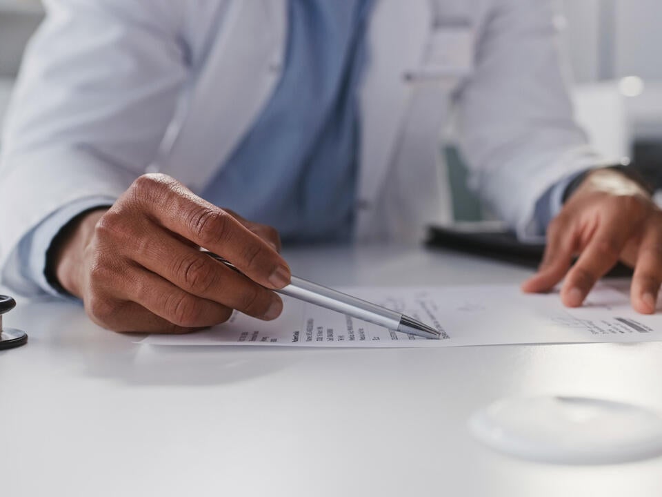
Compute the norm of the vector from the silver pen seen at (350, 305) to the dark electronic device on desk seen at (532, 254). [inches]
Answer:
11 inches
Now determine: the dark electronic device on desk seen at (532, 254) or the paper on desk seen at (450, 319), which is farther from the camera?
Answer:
the dark electronic device on desk
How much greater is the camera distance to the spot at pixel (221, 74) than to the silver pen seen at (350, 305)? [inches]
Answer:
14 inches
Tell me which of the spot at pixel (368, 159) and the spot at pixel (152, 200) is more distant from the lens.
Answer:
the spot at pixel (368, 159)
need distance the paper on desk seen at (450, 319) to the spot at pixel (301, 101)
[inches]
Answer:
16 inches
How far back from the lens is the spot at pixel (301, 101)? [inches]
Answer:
36 inches
